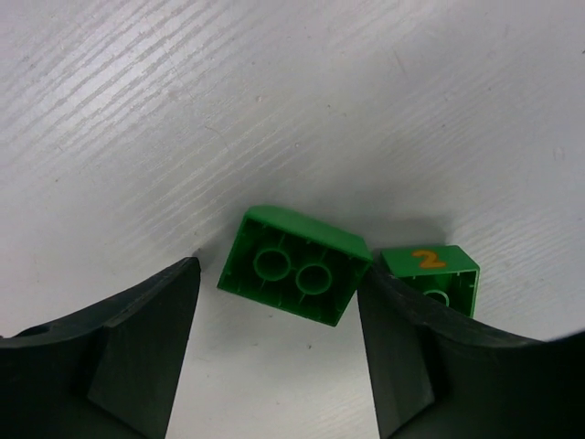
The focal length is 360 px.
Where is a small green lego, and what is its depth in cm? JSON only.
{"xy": [293, 262], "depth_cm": 12.8}
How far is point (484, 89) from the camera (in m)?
0.124
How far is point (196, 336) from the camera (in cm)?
16.3
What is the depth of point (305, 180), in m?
0.136
